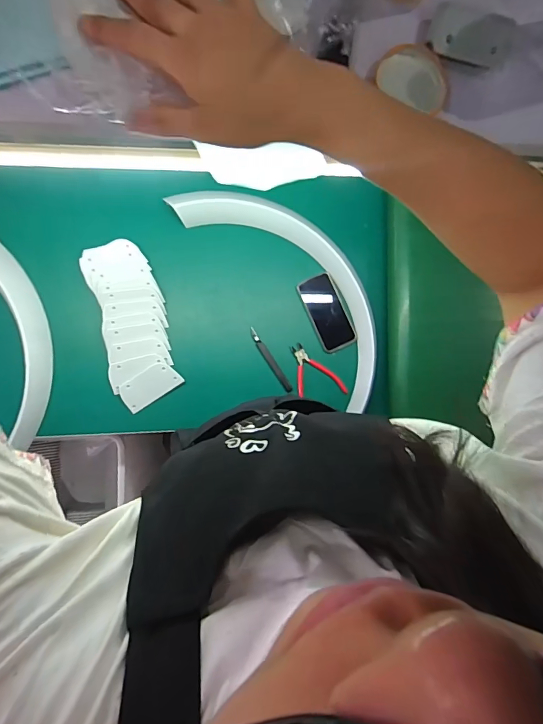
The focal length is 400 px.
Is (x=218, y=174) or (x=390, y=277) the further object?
(x=390, y=277)

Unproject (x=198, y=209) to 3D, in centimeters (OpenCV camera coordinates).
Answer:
(-14.6, -30.6, 80.7)

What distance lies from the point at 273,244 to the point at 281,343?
20.7cm

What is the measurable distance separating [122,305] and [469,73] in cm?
67.0

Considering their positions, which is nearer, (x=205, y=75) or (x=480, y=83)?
(x=205, y=75)

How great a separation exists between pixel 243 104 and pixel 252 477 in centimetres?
25.2

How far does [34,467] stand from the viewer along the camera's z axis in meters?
0.336

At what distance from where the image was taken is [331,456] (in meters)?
0.338

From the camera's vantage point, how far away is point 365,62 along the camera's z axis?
30.9 cm

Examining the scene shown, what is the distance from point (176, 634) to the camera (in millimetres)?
219

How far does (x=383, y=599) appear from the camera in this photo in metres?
0.084

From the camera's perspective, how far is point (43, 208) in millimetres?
750

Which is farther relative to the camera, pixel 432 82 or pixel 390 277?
pixel 390 277

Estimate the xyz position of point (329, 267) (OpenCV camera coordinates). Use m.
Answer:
(0.123, -0.201, 0.854)

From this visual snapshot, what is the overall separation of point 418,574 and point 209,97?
31.8cm

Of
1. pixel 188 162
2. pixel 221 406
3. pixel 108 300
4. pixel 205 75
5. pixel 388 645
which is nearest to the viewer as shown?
pixel 388 645

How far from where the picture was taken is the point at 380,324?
2.877 ft

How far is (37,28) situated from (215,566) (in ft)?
1.251

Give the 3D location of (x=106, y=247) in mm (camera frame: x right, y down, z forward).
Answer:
(-329, -228, 801)

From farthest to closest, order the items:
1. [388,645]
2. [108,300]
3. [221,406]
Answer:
1. [221,406]
2. [108,300]
3. [388,645]

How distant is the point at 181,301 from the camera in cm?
84.8

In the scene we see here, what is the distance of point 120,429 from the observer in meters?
0.860

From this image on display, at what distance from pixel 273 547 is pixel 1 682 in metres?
0.143
